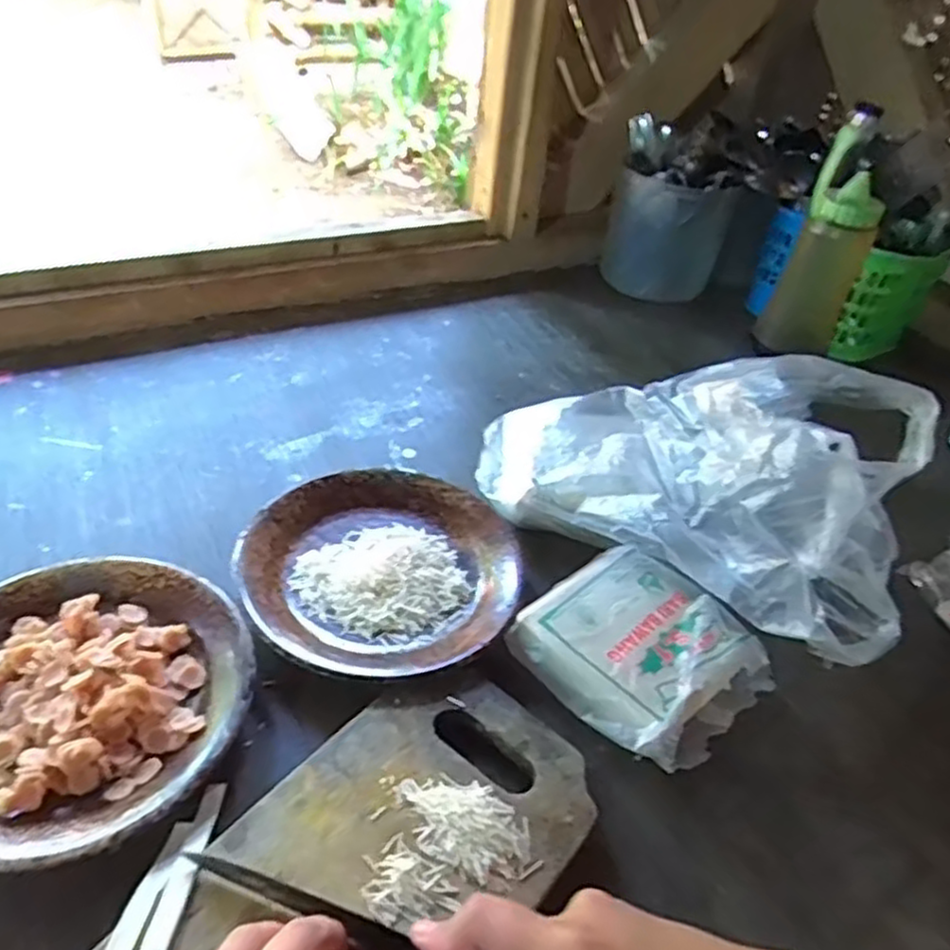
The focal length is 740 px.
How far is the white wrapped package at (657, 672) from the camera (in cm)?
46.1
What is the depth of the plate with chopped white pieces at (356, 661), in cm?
50.3
